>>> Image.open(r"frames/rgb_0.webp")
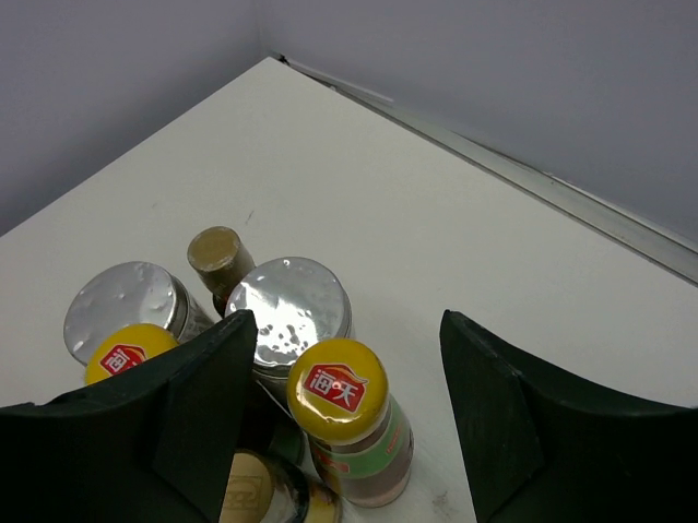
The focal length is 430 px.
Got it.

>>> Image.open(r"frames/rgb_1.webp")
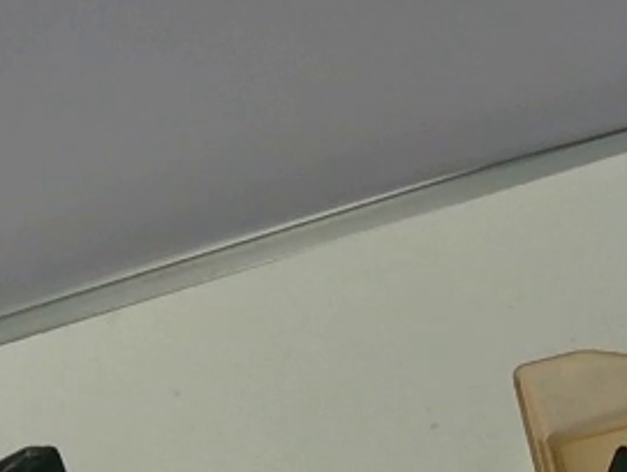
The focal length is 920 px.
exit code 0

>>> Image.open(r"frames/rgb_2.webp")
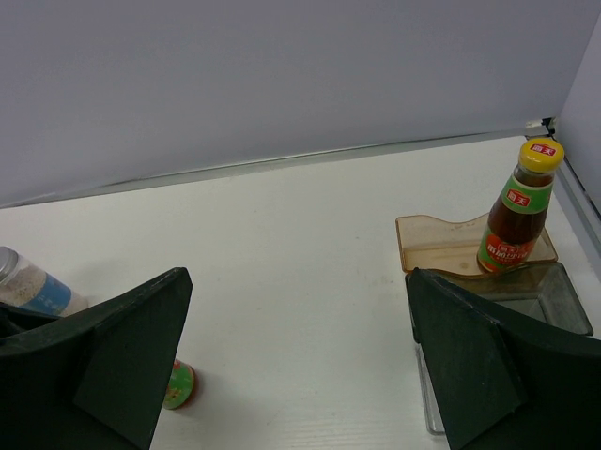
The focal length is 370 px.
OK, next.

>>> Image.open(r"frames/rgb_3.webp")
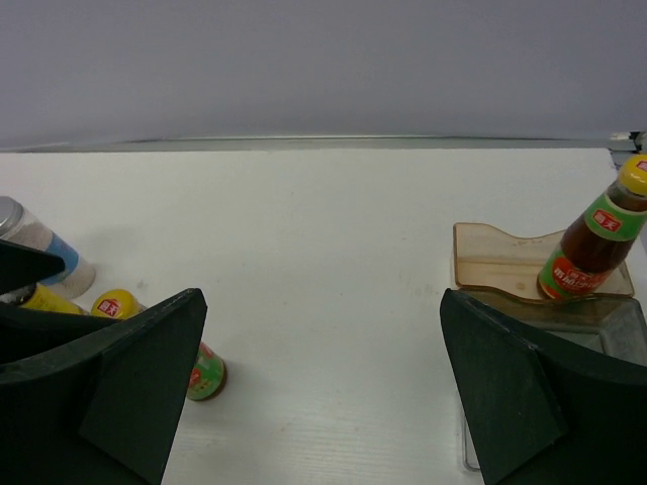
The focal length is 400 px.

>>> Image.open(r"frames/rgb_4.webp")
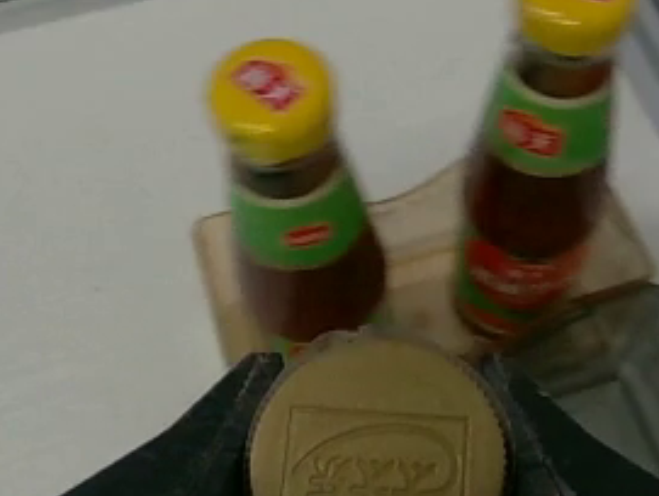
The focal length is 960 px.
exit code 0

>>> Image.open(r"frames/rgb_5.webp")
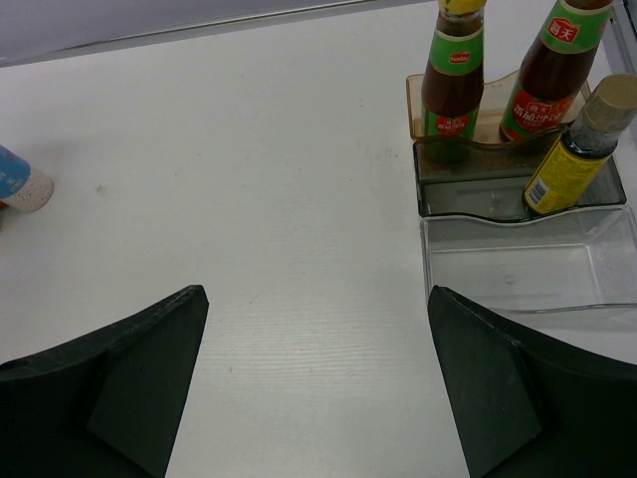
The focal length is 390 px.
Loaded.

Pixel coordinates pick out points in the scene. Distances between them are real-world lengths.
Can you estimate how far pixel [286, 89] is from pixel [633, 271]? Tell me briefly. 0.421 meters or so.
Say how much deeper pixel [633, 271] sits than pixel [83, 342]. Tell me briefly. My estimate is 0.246 meters.
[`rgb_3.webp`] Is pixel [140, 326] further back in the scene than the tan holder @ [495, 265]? No.
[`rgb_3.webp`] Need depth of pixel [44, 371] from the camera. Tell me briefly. It's roughly 0.073 meters from the lens.
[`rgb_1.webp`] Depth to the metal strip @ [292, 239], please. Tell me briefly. 0.659 meters, roughly.
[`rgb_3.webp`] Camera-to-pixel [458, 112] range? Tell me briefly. Roughly 0.585 meters.
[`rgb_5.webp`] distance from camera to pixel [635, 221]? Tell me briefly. Estimated at 0.347 meters.
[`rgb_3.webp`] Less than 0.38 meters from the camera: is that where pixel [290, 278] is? No.
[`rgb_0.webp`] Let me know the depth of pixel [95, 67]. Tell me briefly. Roughly 0.465 meters.
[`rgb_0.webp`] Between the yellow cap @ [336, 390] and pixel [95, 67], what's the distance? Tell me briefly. ~0.499 meters
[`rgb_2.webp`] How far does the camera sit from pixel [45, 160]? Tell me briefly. It's about 0.732 meters away.
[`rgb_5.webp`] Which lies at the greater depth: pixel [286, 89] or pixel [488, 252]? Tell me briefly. Pixel [286, 89] is more distant.
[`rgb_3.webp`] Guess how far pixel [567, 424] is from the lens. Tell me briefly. It's about 0.070 meters away.
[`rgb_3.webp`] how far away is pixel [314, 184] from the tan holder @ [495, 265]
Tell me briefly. 0.269 meters
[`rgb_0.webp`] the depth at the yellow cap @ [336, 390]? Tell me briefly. Roughly 0.135 meters.
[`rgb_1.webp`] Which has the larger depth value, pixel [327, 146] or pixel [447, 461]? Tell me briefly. Pixel [327, 146] is the farther one.
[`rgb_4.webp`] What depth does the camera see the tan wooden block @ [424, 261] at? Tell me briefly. Roughly 0.419 meters.
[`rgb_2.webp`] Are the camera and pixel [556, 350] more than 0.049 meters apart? Yes.
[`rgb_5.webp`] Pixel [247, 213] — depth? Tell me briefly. Depth: 0.446 meters.
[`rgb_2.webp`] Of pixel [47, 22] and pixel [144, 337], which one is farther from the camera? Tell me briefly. It's pixel [47, 22].
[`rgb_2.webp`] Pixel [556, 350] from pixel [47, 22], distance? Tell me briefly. About 0.667 meters, straight-line.
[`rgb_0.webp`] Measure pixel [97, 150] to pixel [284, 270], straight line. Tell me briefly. 0.434 meters
